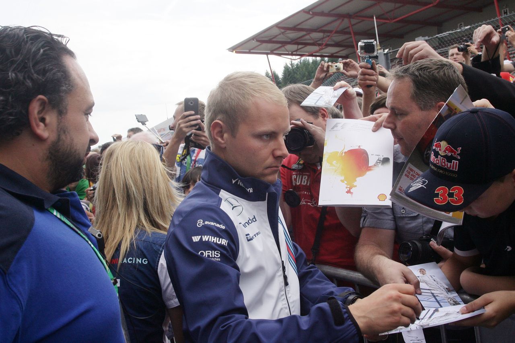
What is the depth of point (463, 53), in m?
4.496
